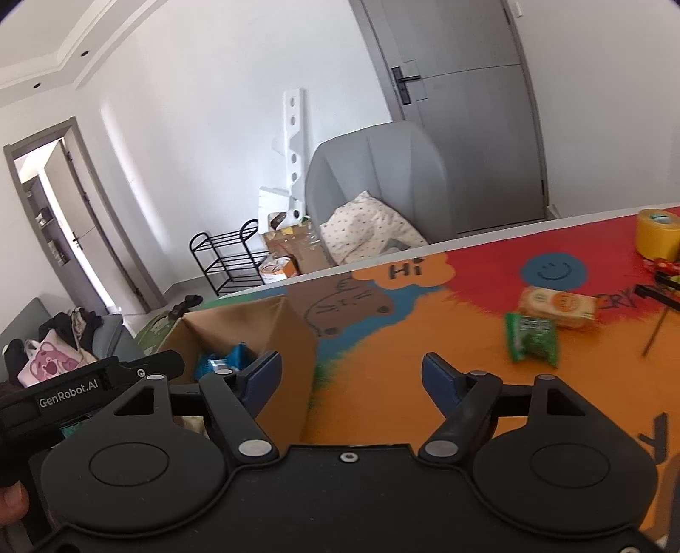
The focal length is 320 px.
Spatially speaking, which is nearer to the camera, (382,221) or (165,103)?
(382,221)

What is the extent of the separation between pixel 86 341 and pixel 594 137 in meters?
2.604

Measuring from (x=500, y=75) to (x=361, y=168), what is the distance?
1.189 metres

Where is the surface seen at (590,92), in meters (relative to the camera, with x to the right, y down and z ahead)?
(0.932, -0.727, 0.792)

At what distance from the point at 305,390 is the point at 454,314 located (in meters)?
0.191

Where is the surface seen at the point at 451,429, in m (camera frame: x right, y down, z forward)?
(0.023, 0.034, 0.064)

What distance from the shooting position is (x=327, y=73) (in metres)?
1.564

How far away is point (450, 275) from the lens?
427 millimetres

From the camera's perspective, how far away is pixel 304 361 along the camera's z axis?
1.013 ft

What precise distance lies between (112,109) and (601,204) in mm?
3355

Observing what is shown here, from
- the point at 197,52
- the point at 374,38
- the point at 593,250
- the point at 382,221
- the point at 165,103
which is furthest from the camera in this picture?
the point at 165,103

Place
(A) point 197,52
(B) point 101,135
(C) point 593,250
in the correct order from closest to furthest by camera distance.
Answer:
(C) point 593,250 → (A) point 197,52 → (B) point 101,135

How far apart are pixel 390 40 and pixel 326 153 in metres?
1.031

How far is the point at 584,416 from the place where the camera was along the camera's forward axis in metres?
0.057

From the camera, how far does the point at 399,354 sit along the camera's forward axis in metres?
0.341

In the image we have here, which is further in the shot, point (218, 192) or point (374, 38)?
point (218, 192)

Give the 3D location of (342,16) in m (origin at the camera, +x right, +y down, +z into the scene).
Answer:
(-0.038, -1.504, 1.342)

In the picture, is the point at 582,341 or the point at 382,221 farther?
the point at 382,221

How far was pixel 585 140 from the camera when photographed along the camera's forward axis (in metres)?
0.988

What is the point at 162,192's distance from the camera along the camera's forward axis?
86.86 inches

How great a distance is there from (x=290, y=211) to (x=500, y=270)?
1679 millimetres

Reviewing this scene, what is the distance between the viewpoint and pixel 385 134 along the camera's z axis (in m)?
0.961

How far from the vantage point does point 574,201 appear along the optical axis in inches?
51.21
